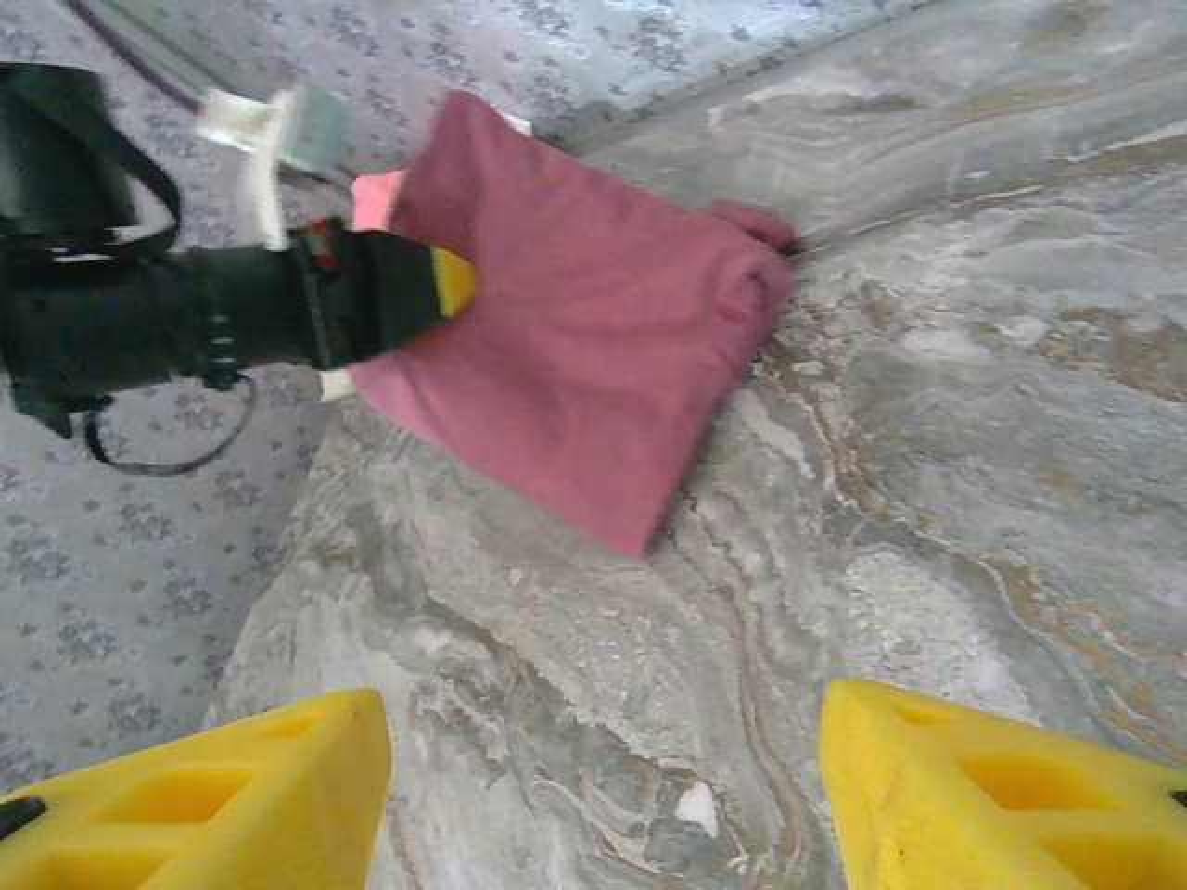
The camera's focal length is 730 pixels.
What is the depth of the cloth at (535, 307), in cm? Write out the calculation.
Actual size ≈ 16.9 cm
Edges: (453, 453), (609, 176)
Size in the image = √((609 − 453)² + (453 − 176)²) = 318 px
Depth = focal length × actual size ÷ size in the image = 730 × 16.9 ÷ 318 = 38.8 cm
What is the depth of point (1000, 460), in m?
0.272
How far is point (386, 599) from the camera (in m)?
0.520
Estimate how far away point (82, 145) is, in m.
0.267
